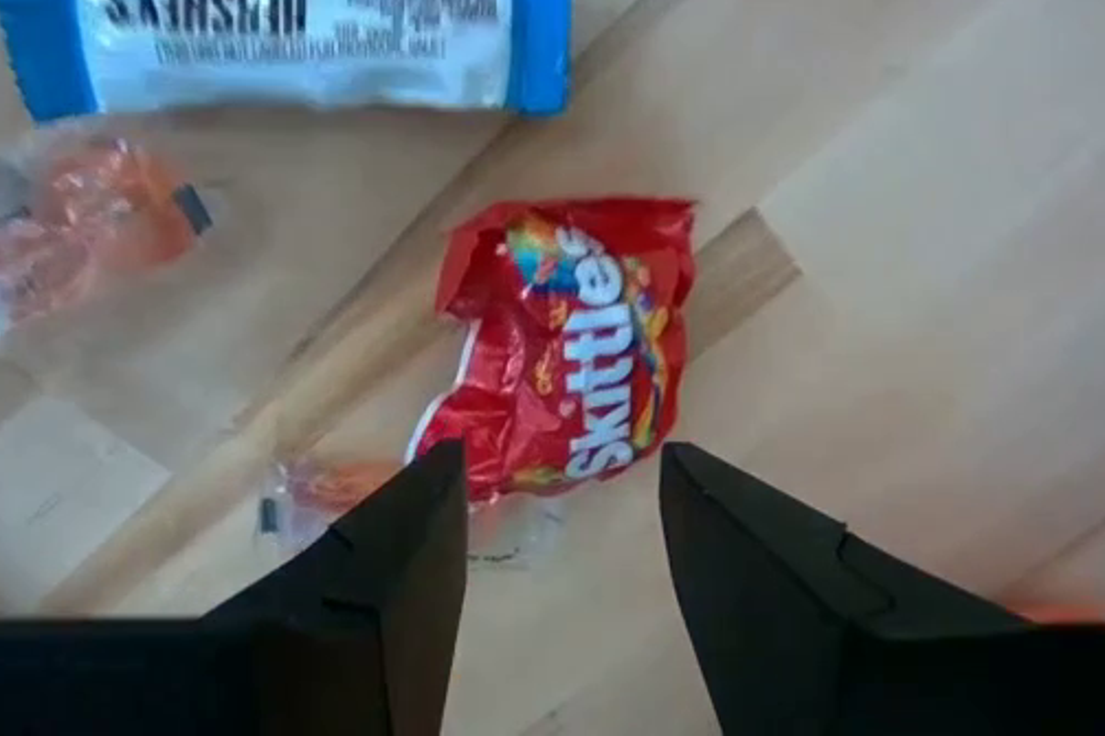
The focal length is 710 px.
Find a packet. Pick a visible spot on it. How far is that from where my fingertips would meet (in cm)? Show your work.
Where the fingertips would meet: pixel (568, 471), depth ≈ 11.0 cm
Packet: pixel (148, 25), depth ≈ 11.0 cm
Ahead = object depth − fingertip depth = 11.0 − 11.0 = 0.0 cm
Right of the fingertips ≈ -6.5 cm
Down from the fingertips ≈ -6.9 cm
Straight-line distance = √(ahead² + right² + down²) = √(0.0² + (-6.5)² + (-6.9)²) = 9.5 cm
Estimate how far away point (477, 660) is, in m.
0.20
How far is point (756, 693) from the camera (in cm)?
7.5
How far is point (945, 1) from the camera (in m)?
0.14
